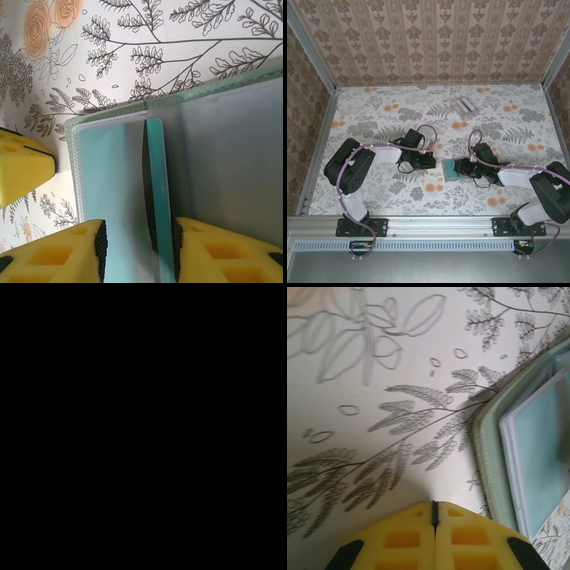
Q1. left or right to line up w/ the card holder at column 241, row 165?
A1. right

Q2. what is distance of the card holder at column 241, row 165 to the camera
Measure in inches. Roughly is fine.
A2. 3 inches

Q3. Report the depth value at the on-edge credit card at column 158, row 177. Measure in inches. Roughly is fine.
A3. 4 inches

